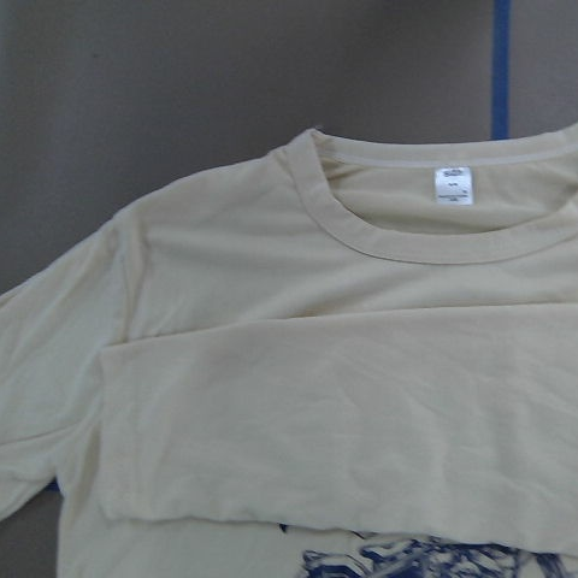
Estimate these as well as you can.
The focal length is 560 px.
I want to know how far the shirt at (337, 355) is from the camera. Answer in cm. Approximately 31.3 centimeters.
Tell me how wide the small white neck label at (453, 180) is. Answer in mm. It measures about 21 millimeters.
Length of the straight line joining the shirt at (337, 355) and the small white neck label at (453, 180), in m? Around 0.124 meters.
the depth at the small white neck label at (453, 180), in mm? It's roughly 329 millimeters from the lens.
